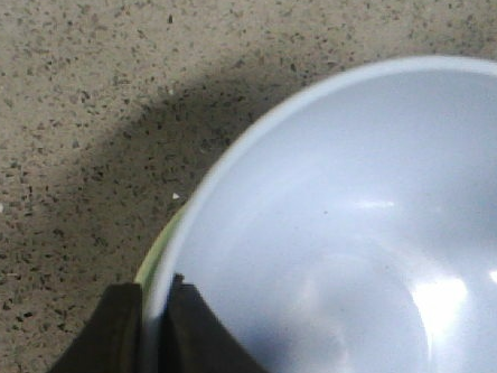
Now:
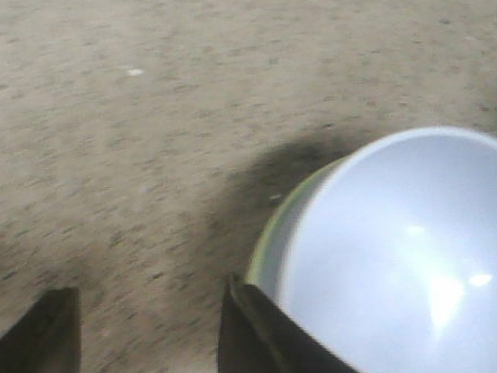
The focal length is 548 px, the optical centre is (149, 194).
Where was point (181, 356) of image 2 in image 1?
out of view
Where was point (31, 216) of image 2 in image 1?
out of view
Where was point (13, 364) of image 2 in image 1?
on the gripper
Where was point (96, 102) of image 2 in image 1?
out of view
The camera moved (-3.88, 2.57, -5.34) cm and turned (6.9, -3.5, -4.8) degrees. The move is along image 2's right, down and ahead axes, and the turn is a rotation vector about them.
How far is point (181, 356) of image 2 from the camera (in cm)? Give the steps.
In image 1: out of view, so can't triangulate
Depth by eye ≈ 23.6 cm
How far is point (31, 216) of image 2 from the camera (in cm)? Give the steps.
In image 1: out of view, so can't triangulate
Depth by eye ≈ 24.1 cm
